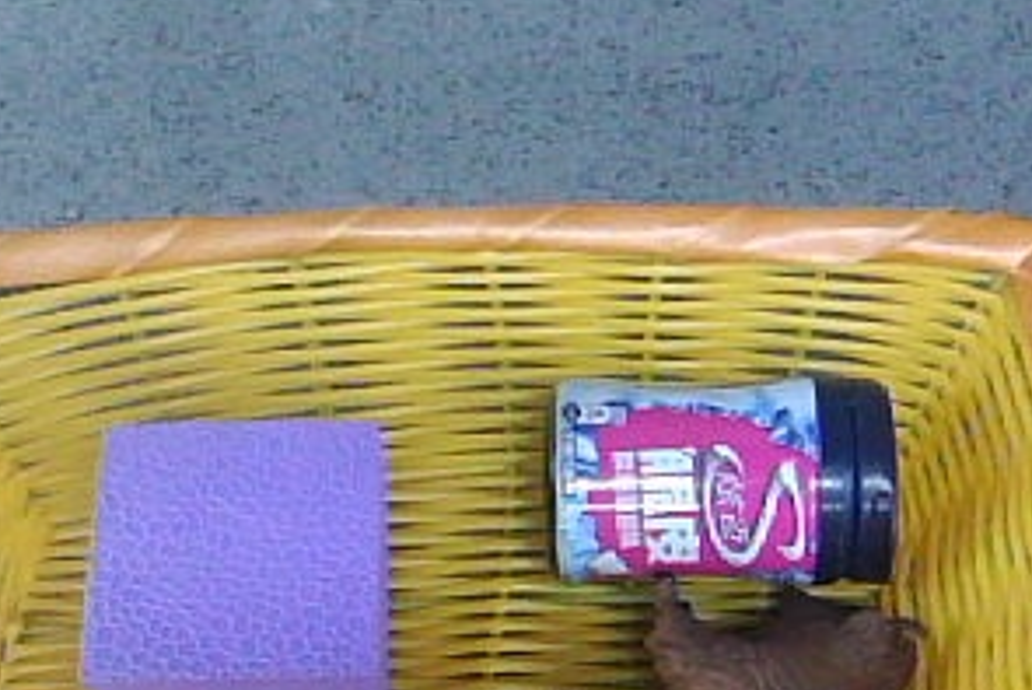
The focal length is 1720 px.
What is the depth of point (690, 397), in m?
0.396
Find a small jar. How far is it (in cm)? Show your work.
Location: (743, 481)
Endpoints: (554, 479), (897, 479)
Size in pixels = 897 - 554 = 343 px
Physical size ≈ 7.7 cm
Distance from the camera = focal length · physical size / size in pixels = 1720 · 7.7 / 343 = 38.6 cm
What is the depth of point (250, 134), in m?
0.512
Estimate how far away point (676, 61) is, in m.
0.520
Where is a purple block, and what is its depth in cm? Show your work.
Location: (236, 593)
Endpoints: (89, 595), (386, 595)
Size in pixels = 386 - 89 = 297 px
Physical size ≈ 6.1 cm
Distance from the camera = focal length · physical size / size in pixels = 1720 · 6.1 / 297 = 35.3 cm
